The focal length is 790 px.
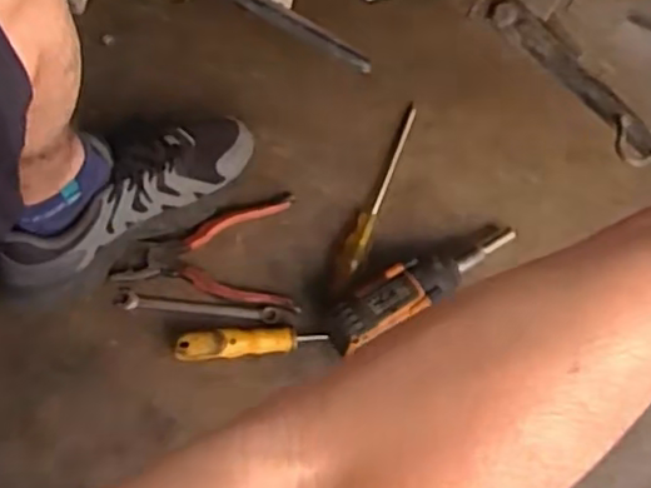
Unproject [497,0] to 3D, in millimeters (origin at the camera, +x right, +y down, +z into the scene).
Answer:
(148, -210, 683)

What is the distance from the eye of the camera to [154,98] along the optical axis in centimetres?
88.9

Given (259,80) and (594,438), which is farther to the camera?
(259,80)

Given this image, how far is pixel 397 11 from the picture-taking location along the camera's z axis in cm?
89.5

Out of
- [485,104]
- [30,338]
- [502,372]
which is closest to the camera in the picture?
[502,372]

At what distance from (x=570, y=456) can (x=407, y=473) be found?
57mm

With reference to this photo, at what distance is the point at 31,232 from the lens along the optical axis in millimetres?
698

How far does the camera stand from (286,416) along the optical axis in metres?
0.287

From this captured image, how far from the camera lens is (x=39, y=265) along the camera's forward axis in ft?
2.379

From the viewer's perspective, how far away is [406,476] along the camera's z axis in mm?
264

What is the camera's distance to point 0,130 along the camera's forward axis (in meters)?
0.412

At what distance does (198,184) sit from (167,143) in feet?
0.164

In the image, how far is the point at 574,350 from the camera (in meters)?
0.275

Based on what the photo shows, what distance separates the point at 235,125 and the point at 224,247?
126mm

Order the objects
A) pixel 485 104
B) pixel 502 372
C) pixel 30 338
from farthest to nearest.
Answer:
pixel 485 104 → pixel 30 338 → pixel 502 372

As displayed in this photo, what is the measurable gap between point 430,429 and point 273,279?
53.0 centimetres

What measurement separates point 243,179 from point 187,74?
144mm

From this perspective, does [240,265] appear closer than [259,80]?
Yes

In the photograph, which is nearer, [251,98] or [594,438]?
[594,438]

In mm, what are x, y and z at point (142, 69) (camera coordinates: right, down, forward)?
(-208, -198, 900)

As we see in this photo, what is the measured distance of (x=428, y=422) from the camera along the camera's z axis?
0.891 ft

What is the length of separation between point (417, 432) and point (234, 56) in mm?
689

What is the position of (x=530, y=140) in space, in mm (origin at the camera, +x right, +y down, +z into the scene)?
(220, -111, 852)
